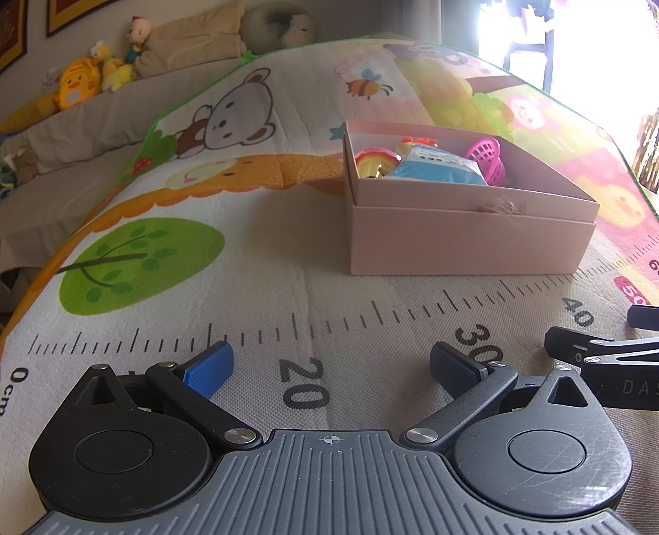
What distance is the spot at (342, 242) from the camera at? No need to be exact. 24cm
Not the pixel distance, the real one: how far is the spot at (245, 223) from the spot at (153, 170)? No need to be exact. 38cm
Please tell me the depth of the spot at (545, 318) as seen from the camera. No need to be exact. 17cm
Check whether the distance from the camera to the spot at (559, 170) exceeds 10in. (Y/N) Y
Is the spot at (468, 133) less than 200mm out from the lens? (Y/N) N
